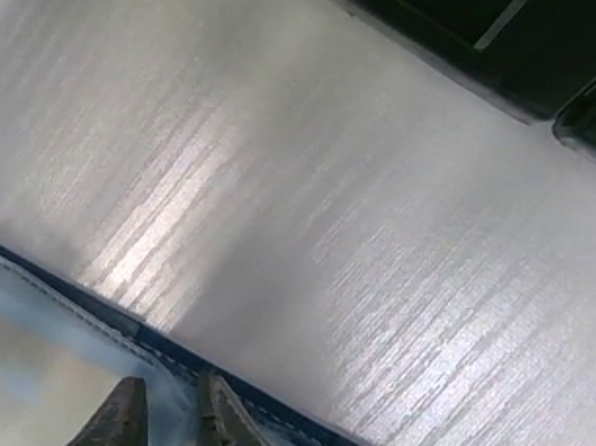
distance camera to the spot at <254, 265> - 14.9 centimetres
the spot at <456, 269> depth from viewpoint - 14.9 centimetres
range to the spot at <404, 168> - 14.7 centimetres
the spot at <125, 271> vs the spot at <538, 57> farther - the spot at <125, 271>
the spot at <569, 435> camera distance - 15.2 centimetres
